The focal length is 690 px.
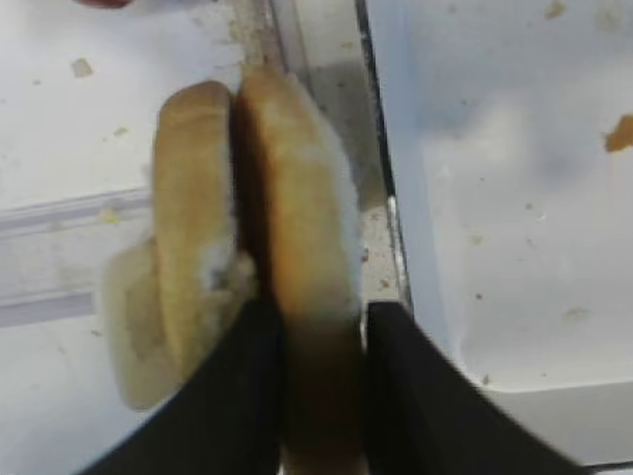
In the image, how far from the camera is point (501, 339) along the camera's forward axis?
0.214 m

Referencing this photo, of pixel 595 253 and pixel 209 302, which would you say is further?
pixel 595 253

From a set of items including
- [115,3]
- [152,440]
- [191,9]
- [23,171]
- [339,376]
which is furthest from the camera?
[23,171]

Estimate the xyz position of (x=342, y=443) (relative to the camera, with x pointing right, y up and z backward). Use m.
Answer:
(0.004, -0.033, -0.116)

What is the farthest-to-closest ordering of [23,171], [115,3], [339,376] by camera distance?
[23,171] > [115,3] > [339,376]

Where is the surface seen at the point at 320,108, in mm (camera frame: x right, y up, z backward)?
(1, 36, -192)

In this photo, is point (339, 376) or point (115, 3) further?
point (115, 3)

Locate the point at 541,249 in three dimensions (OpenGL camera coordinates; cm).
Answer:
(6.5, -0.3, -20.1)

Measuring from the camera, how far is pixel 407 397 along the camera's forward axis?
0.086m

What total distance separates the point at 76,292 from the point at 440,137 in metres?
0.123

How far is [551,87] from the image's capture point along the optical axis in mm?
182

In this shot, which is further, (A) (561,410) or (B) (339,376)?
(A) (561,410)

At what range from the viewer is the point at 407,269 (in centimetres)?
20.5

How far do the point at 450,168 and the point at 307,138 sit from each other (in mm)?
82

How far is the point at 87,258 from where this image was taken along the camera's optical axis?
21.7cm

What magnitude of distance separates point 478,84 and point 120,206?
0.110 metres

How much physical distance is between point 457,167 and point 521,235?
0.028m

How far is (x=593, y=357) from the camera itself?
0.702 ft

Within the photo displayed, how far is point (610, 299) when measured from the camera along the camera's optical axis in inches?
8.10

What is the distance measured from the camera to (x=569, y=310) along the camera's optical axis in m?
0.208

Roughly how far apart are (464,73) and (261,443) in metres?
0.124

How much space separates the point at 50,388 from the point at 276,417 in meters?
0.155

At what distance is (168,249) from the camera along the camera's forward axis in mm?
120
